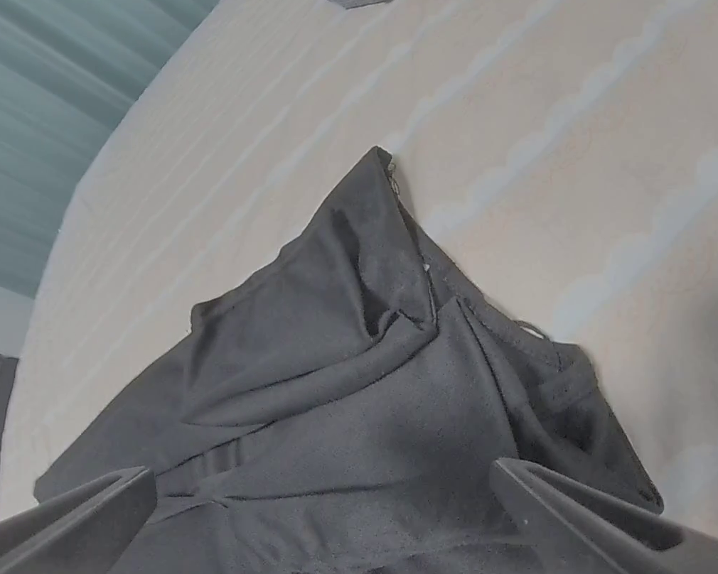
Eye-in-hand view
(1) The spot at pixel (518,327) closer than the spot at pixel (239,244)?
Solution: yes
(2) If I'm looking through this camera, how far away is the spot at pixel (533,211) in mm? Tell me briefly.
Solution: About 163 millimetres from the camera.
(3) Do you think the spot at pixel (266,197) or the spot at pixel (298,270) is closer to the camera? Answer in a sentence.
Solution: The spot at pixel (298,270) sits closer.
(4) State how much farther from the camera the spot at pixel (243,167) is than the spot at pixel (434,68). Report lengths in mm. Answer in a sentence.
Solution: It's 105 millimetres farther away.
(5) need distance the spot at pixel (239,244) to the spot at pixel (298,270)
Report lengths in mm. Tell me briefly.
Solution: 104 millimetres or so.
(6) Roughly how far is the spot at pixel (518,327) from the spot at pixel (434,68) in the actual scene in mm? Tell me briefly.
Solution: roughly 190 millimetres
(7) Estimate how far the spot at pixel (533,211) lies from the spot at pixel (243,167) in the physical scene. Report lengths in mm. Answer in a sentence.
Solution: It's about 274 millimetres.
